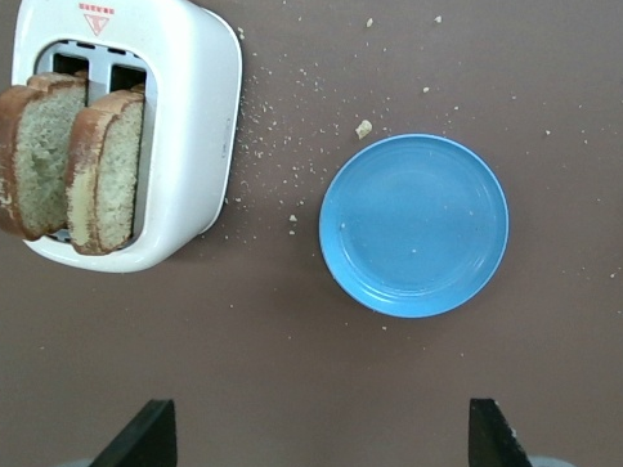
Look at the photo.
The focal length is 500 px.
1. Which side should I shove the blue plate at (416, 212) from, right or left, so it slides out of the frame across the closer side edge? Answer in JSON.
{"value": "left"}
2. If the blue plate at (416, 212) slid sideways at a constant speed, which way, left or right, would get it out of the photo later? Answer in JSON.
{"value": "left"}
